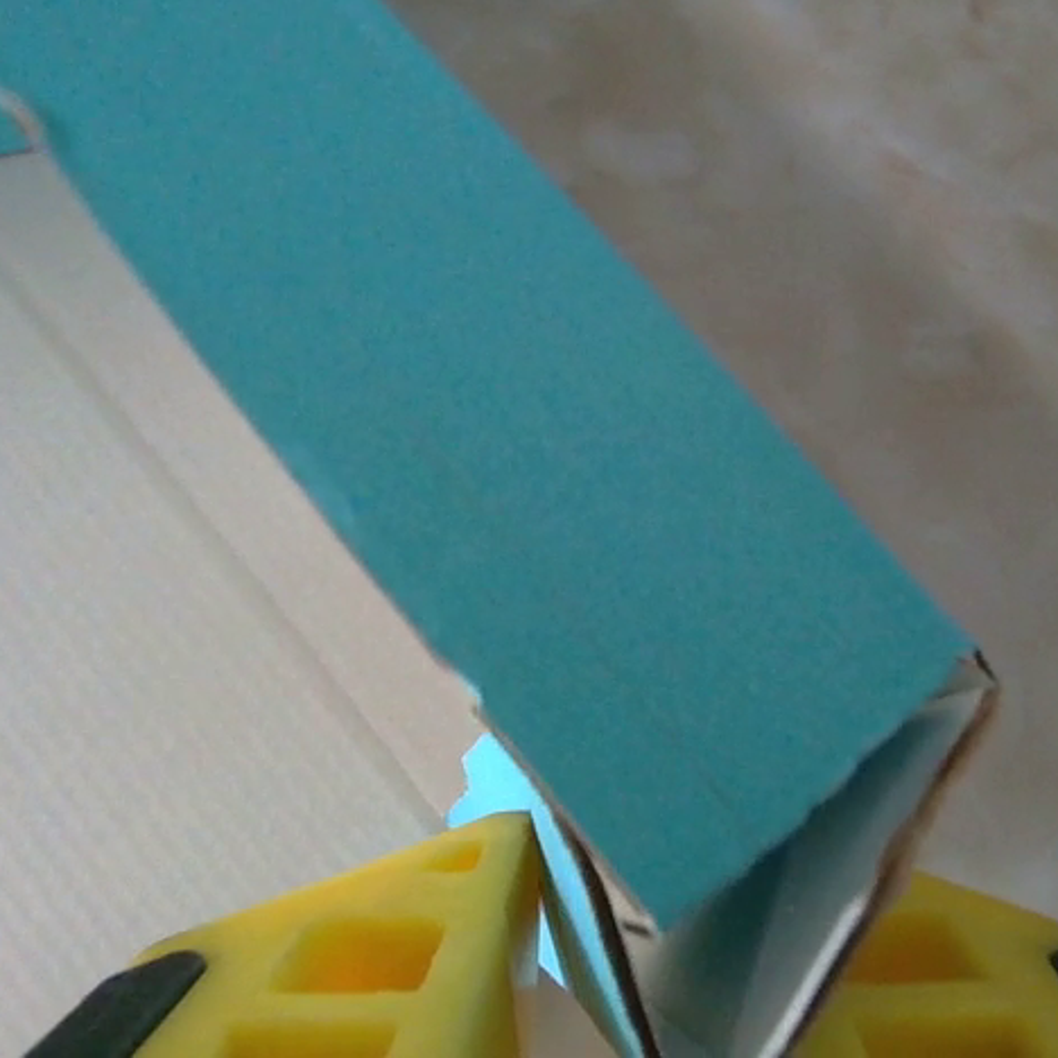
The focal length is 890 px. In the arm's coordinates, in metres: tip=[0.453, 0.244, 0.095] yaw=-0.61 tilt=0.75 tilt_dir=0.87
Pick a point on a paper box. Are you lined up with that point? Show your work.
Paper box: at (735, 701)
Going straight down, the gripper lands at: (628, 861)
Offset right in the image ≈ 0.001 m
Offset up in the image ≈ 0.012 m
Image right, in the arm's axes = (cos(yaw), sin(yaw)) = (cos(-0.61), sin(-0.61)) = (0.820, -0.573)
Image up, in the arm's axes = (-sin(yaw), cos(yaw)) = (0.573, 0.820)
Move = offset right * image right + offset up * image up = 0.001 * (0.820, -0.573) + 0.012 * (0.573, 0.820) = (0.008, 0.009) m
Goal = tip + move = (0.453, 0.244) + (0.008, 0.009) = (0.461, 0.253) m
Distance to move = sqrt(0.008^2 + 0.009^2) = 0.012 m
Lined up (within 0.02 m)? 0.012 < 0.02, so yes
